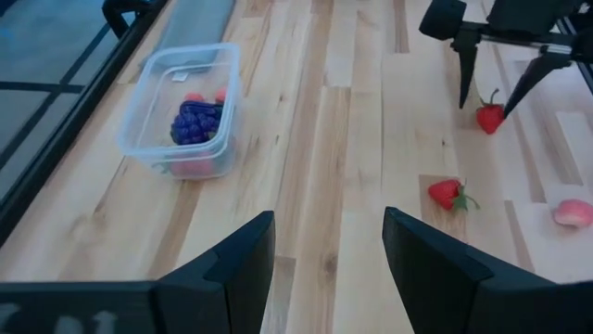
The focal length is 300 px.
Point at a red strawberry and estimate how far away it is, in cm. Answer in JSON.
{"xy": [491, 111], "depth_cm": 36.7}
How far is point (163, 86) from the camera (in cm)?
49.1
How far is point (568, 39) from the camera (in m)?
0.300
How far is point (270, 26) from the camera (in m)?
0.553
